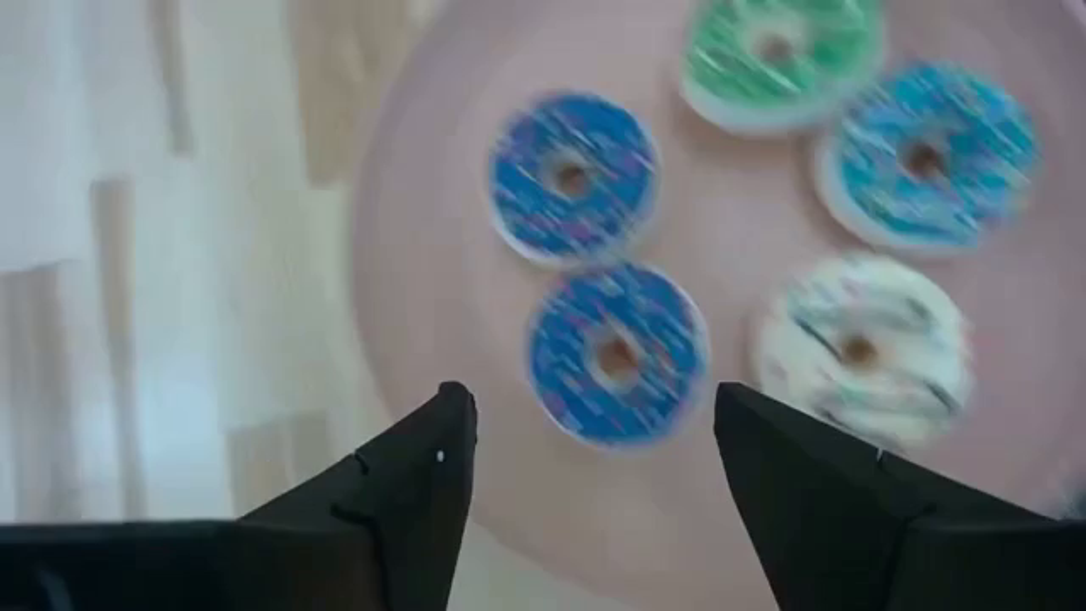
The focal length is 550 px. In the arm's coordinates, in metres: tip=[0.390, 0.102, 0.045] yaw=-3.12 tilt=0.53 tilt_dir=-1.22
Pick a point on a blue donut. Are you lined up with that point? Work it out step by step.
Blue donut: at (618, 353)
Going straight down, the gripper lands at: (612, 399)
Offset right in the image ~ 0.001 m
Offset up in the image ~ 0.011 m
Image right, in the arm's axes = (cos(yaw), sin(yaw)) = (cos(-3.12), sin(-3.12)) = (-1.000, -0.022)
Image up, in the arm's axes = (-sin(yaw), cos(yaw)) = (0.022, -1.000)
Move = offset right * image right + offset up * image up = 0.001 * (-1.000, -0.022) + 0.011 * (0.022, -1.000) = (-0.001, -0.011) m
New position = tip + move = (0.390, 0.102) + (-0.001, -0.011) = (0.389, 0.091) m
Distance to move = sqrt((-0.001)**2 + (-0.011)**2) = 0.011 m
Lined up (within 0.02 m)? 0.011 < 0.02, so yes
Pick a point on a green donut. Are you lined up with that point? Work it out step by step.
Green donut: at (781, 58)
Going straight down, the gripper lands at: (612, 399)
Offset right in the image ~ 0.043 m
Offset up in the image ~ 0.081 m
Image right, in the arm's axes = (cos(yaw), sin(yaw)) = (cos(-3.12), sin(-3.12)) = (-1.000, -0.022)
Image up, in the arm's axes = (-sin(yaw), cos(yaw)) = (0.022, -1.000)
Move = offset right * image right + offset up * image up = 0.043 * (-1.000, -0.022) + 0.081 * (0.022, -1.000) = (-0.041, -0.082) m
New position = tip + move = (0.390, 0.102) + (-0.041, -0.082) = (0.349, 0.020) m
Distance to move = sqrt((-0.041)**2 + (-0.082)**2) = 0.092 m
Lined up (within 0.02 m)? 0.092 >= 0.02, so no
